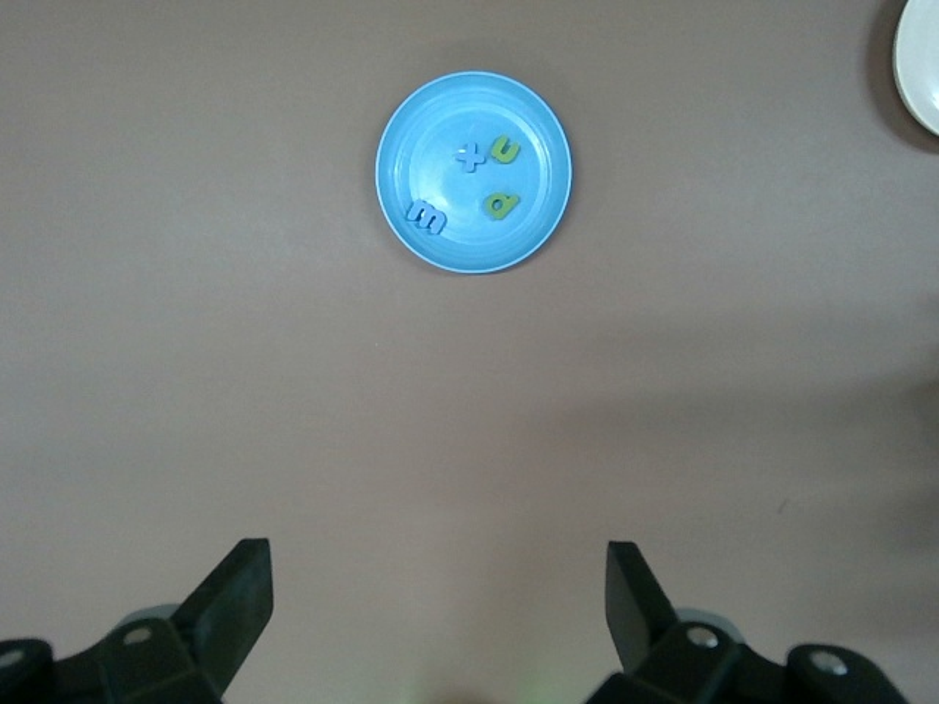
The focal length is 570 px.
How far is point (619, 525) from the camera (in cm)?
65.6
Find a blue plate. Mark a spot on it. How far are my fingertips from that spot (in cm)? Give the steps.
Where the fingertips would meet: at (438, 573), depth ≈ 16.4 cm
Blue plate: at (474, 153), depth ≈ 59.1 cm
Ahead = object depth - fingertip depth = 59.1 - 16.4 = 42.7 cm
Right of the fingertips ≈ 1.1 cm
Down from the fingertips ≈ -27.6 cm
Distance = √(ahead² + right² + down²) = √(42.7² + 1.1² + (-27.6)²) = 50.9 cm
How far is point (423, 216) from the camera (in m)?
0.60
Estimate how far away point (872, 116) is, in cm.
58.2
